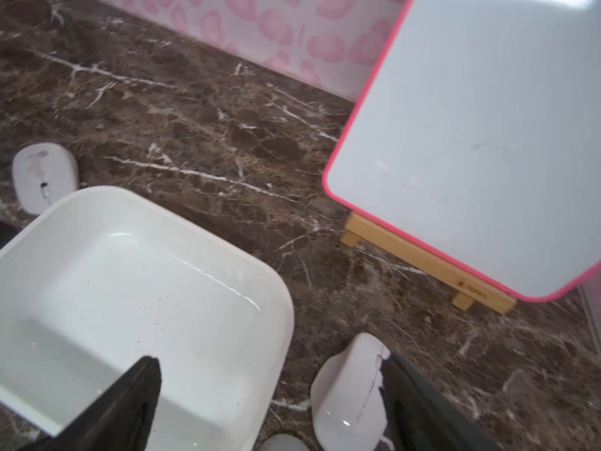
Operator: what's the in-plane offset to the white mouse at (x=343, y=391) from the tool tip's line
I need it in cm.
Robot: right by 6.8 centimeters and down by 14.2 centimeters
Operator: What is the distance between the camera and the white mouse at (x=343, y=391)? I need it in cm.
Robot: 23.2 centimeters
